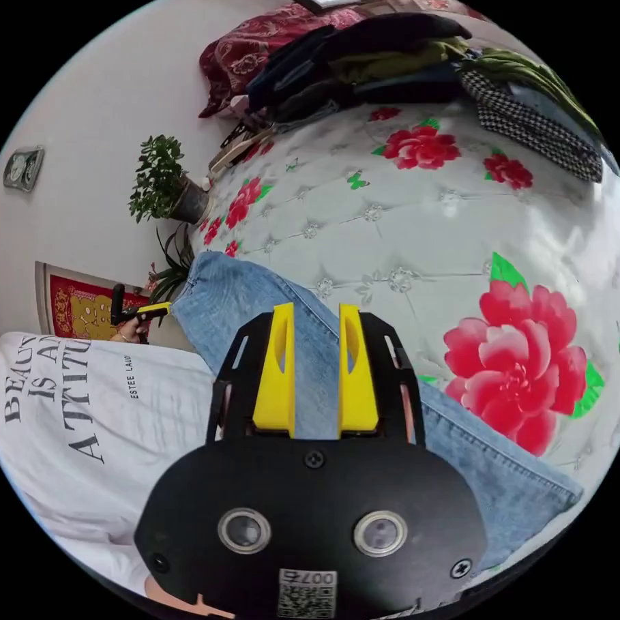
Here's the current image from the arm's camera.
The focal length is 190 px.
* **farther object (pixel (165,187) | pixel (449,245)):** Pixel (165,187).
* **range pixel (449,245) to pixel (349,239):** 15 centimeters.
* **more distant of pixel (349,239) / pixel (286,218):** Pixel (286,218).
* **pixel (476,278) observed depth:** 17 centimeters.
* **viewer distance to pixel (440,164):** 21 centimeters.
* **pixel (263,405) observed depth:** 6 centimeters.
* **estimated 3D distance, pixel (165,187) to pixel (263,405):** 101 centimeters.
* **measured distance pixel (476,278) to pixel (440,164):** 20 centimeters.
